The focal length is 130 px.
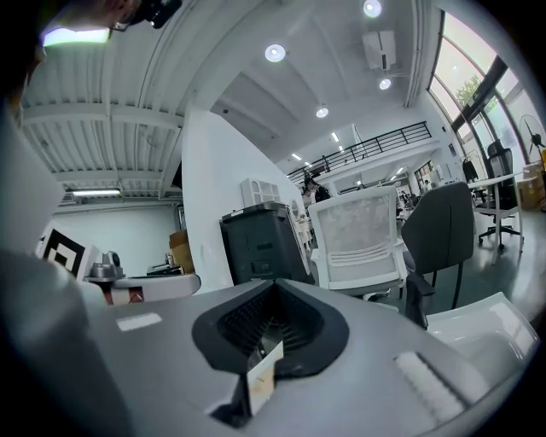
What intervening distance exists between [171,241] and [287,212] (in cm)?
174.6

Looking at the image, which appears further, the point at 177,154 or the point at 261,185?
the point at 261,185

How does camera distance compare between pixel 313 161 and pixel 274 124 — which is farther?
pixel 313 161

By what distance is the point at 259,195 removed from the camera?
2.570 meters

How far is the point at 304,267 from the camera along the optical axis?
114.9cm

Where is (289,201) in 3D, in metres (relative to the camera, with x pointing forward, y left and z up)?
(3.720, -0.419, 0.437)

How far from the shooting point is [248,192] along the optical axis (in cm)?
243.3

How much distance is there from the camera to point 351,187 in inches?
213.25

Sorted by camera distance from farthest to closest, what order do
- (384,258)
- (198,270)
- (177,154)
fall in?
(177,154)
(198,270)
(384,258)

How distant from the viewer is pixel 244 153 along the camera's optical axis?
2.812m

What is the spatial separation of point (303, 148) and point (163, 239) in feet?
21.819

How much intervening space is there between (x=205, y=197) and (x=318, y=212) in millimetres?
954

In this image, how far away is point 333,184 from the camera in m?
5.200

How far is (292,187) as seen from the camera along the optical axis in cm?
418.8

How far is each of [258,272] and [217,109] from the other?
18.200 feet

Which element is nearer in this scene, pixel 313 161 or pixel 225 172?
pixel 225 172

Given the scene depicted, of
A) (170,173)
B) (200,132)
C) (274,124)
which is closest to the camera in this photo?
(200,132)

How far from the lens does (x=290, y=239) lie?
3.537 ft

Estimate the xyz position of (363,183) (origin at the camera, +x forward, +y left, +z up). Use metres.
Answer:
(5.289, -4.198, 1.516)

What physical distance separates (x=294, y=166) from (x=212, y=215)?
6.195 m

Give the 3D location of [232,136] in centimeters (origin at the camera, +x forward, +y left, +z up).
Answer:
(264.1, 100.5, 187.0)

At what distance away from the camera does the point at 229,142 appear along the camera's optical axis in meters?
2.532

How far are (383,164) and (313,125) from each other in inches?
130.65
